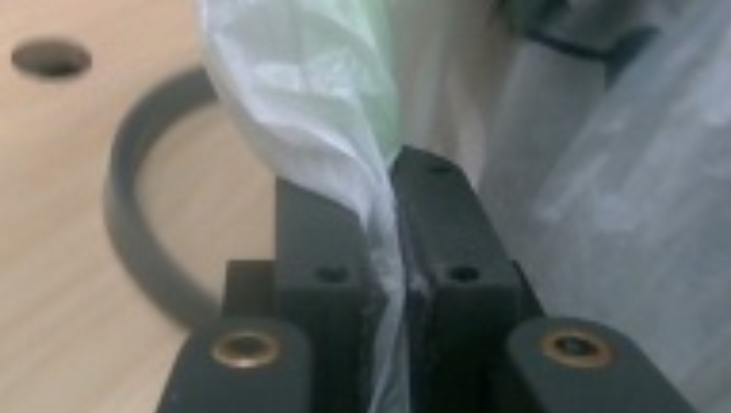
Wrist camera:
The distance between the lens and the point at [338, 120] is 105 mm.
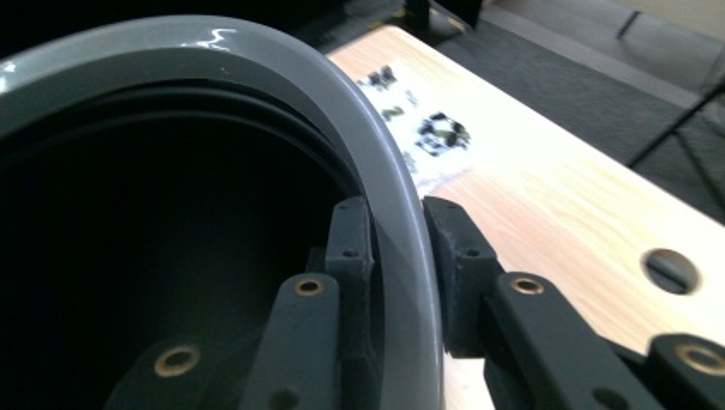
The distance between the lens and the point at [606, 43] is 1589 mm.
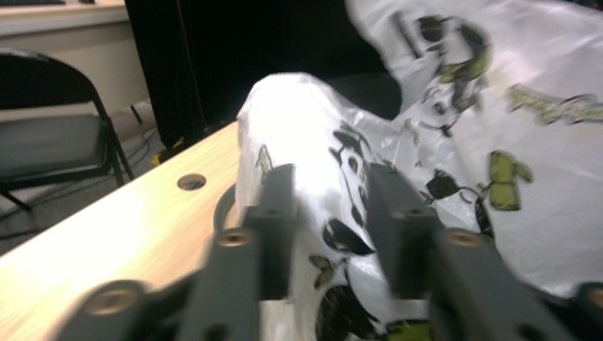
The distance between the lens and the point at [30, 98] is 811 mm.
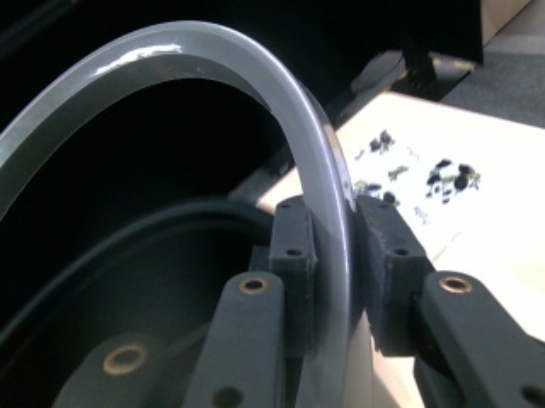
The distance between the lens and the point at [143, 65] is 185 mm.
